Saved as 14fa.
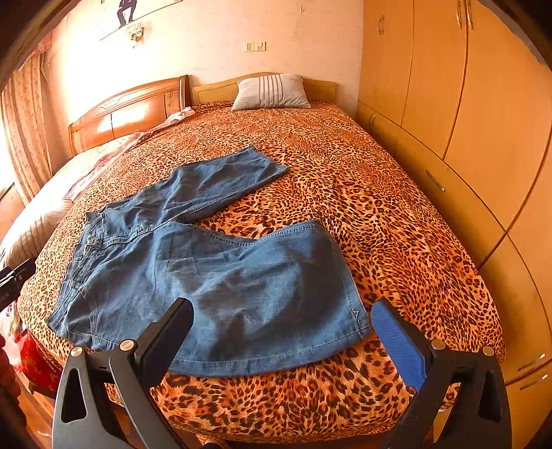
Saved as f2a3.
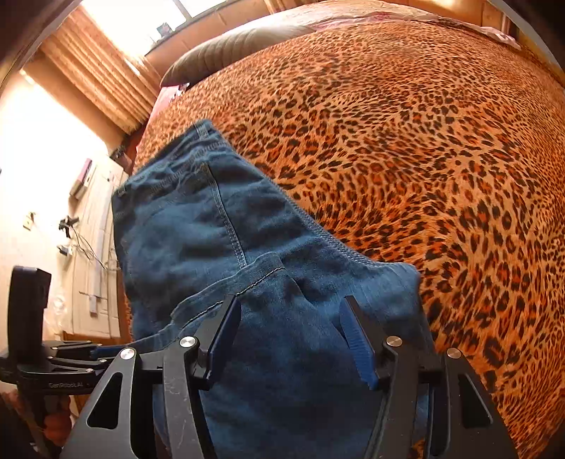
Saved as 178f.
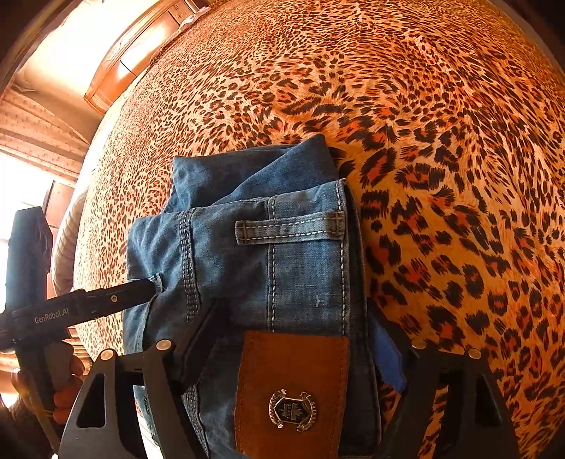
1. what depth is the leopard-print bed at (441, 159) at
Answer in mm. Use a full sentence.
The distance between the lens and the leopard-print bed at (441, 159) is 109 millimeters.
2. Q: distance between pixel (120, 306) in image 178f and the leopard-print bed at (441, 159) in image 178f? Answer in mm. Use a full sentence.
distance from pixel (120, 306) in image 178f to the leopard-print bed at (441, 159) in image 178f is roughly 248 millimeters
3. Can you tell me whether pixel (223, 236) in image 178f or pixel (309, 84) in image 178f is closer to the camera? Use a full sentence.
Of pixel (223, 236) in image 178f and pixel (309, 84) in image 178f, nearest the camera position is pixel (223, 236) in image 178f.
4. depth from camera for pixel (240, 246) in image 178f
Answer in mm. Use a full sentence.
The depth of pixel (240, 246) in image 178f is 116 millimeters.
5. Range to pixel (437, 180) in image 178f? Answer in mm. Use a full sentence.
The camera is separated from pixel (437, 180) in image 178f by 109 millimeters.
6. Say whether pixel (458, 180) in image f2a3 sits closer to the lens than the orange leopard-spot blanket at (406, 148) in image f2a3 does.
Yes.
